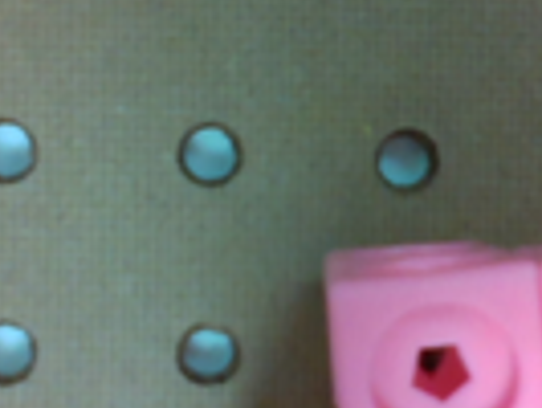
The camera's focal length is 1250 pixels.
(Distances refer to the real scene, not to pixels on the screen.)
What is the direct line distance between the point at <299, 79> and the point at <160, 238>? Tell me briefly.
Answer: Around 2.7 cm, point to point.
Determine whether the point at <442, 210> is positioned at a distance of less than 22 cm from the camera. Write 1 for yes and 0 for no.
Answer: 1
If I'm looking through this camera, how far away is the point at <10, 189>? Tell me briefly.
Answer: I'd estimate 15.8 cm.
